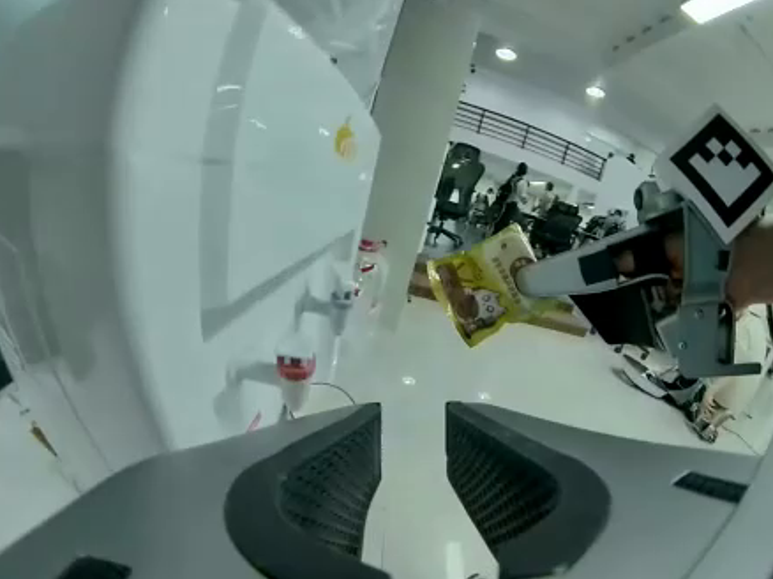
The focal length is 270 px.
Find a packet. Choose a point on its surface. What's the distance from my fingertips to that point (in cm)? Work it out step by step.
Where the fingertips would meet: at (433, 399), depth ≈ 11.0 cm
Packet: at (472, 283), depth ≈ 22.6 cm
Ahead = object depth - fingertip depth = 22.6 - 11.0 = 11.6 cm
Right of the fingertips ≈ 4.1 cm
Down from the fingertips ≈ -4.7 cm
Straight-line distance = √(ahead² + right² + down²) = √(11.6² + 4.1² + (-4.7)²) = 13.2 cm
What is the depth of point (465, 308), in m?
0.222
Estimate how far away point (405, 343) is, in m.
1.606
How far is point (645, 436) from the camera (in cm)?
118.4
